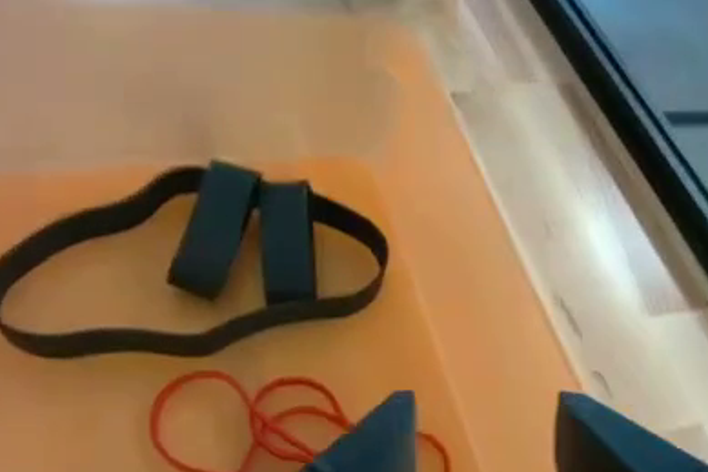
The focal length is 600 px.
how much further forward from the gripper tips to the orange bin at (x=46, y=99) 14.1 cm
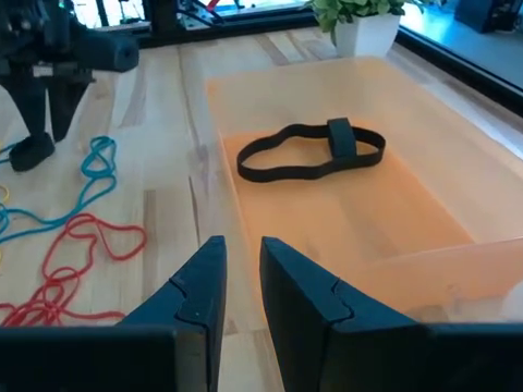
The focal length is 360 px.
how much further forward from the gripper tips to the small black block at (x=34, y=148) 27.7 cm
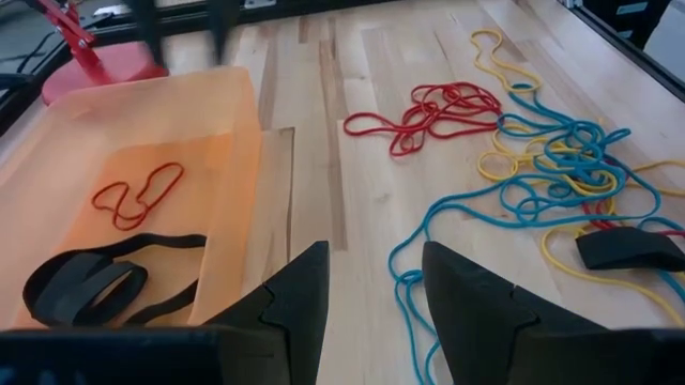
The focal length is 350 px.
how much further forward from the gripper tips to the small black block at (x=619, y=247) 8.9 cm
